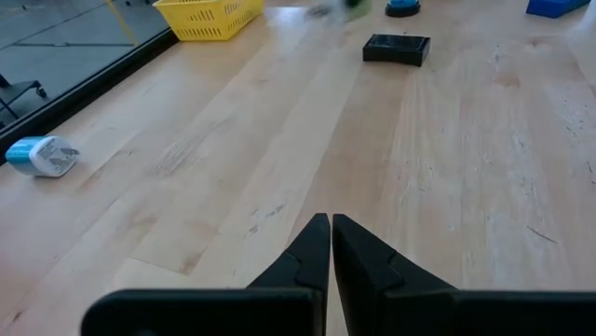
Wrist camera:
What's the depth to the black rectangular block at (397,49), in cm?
30 cm from the camera.
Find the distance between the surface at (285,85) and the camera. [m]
Somewhere near 0.31 m.
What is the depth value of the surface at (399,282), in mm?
The surface at (399,282) sits about 60 mm away.
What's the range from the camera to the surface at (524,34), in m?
It's roughly 0.31 m from the lens.
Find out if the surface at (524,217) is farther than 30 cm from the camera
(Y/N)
N
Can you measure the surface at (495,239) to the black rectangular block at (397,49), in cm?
About 21 cm, straight-line.
